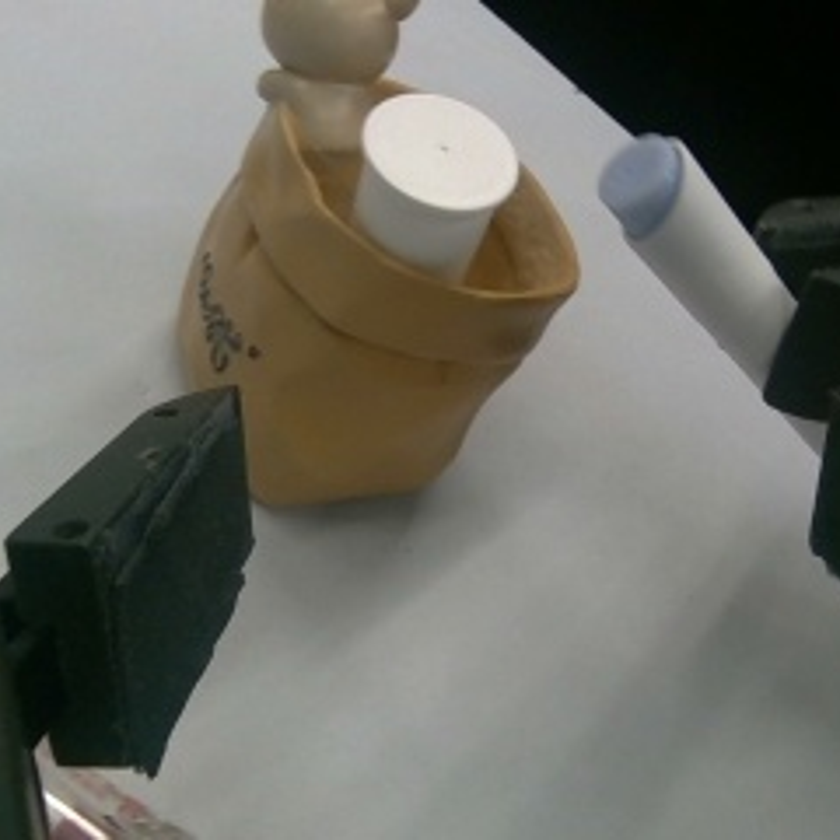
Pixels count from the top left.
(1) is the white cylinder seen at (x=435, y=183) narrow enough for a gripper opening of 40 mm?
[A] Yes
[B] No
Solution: A
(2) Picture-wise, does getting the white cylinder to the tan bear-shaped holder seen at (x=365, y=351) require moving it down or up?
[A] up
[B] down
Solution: B
